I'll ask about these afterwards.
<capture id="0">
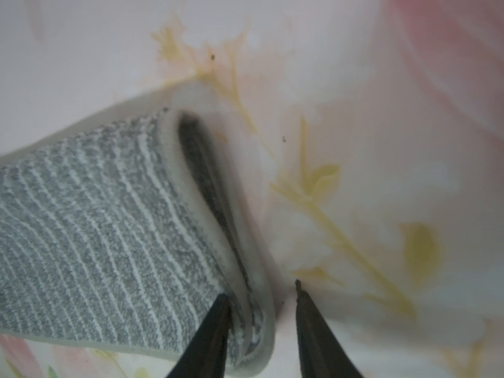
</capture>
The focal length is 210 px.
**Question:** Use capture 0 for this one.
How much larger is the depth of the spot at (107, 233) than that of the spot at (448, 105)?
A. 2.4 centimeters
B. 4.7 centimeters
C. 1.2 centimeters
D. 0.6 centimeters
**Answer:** B. 4.7 centimeters

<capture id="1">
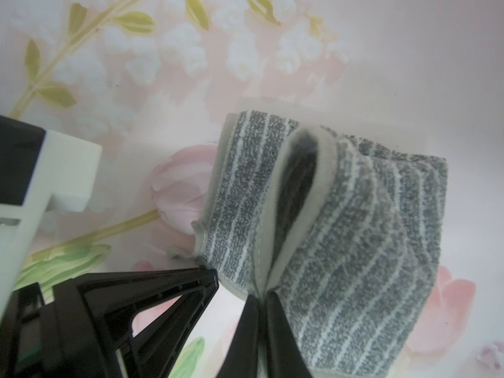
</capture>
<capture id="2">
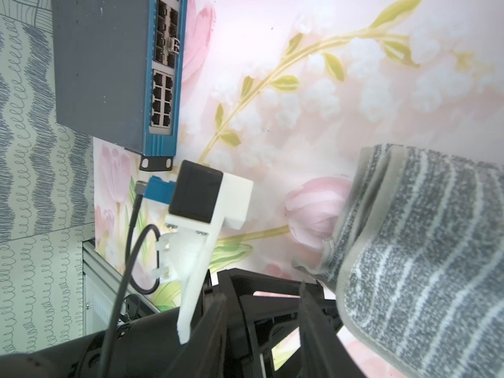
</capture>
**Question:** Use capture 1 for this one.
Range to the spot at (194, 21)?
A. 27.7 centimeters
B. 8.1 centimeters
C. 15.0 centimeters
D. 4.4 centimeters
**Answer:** C. 15.0 centimeters

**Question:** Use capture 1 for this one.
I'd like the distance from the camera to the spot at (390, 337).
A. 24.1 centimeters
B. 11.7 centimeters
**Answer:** B. 11.7 centimeters

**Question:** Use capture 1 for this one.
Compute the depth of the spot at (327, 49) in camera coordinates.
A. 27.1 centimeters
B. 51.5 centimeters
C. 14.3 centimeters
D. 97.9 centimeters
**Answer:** C. 14.3 centimeters

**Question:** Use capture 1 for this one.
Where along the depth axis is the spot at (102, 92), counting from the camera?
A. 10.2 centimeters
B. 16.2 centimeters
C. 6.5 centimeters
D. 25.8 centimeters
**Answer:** B. 16.2 centimeters

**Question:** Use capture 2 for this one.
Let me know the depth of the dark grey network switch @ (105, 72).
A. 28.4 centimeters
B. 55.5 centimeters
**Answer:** A. 28.4 centimeters

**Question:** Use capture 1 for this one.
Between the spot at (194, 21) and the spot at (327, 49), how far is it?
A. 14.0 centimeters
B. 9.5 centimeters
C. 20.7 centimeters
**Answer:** B. 9.5 centimeters

